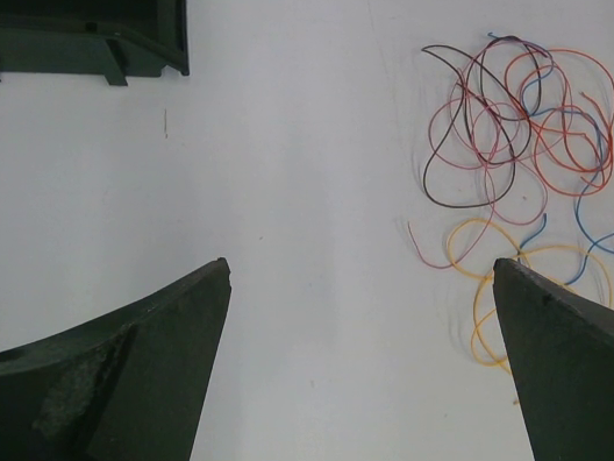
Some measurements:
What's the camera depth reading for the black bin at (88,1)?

About 14.8 inches

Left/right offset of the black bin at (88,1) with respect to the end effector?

9.0 inches to the left

